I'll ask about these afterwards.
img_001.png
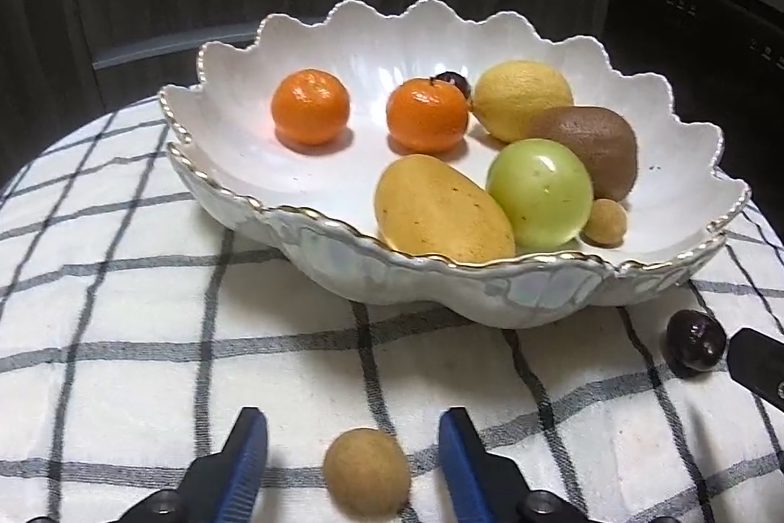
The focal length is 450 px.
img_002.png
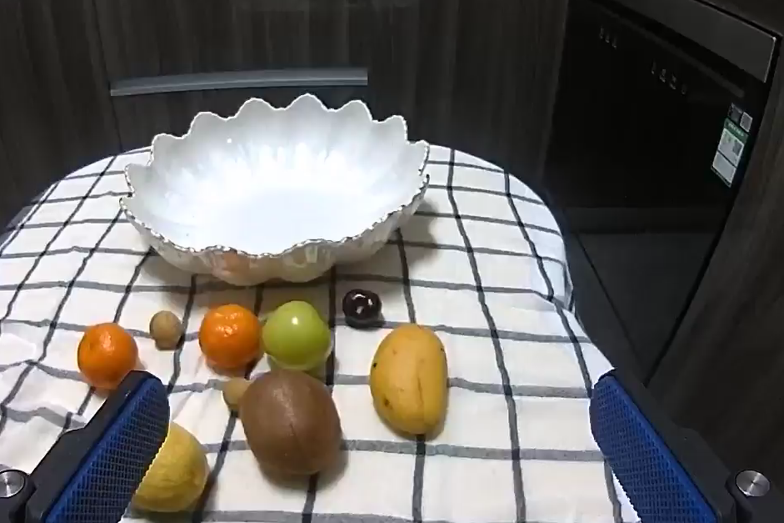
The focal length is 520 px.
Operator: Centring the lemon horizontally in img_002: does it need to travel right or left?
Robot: right
